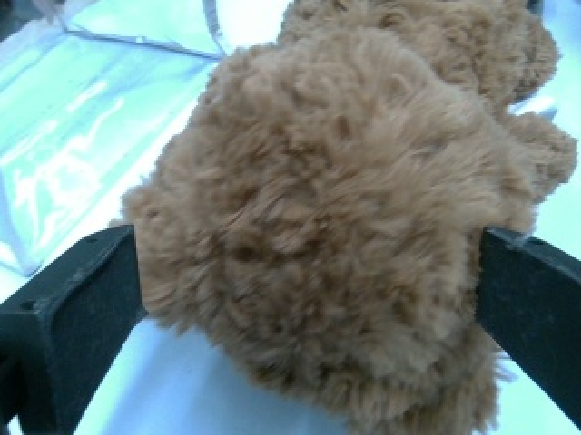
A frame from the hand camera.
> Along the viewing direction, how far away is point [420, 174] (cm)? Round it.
Estimated at 8 cm.
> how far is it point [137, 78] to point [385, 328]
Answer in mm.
About 333 mm apart.
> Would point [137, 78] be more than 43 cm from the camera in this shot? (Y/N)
N
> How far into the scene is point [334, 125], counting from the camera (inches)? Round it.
I'd say 3 in.
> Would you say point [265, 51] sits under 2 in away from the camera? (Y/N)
N
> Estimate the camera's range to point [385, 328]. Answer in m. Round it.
Maybe 0.09 m.
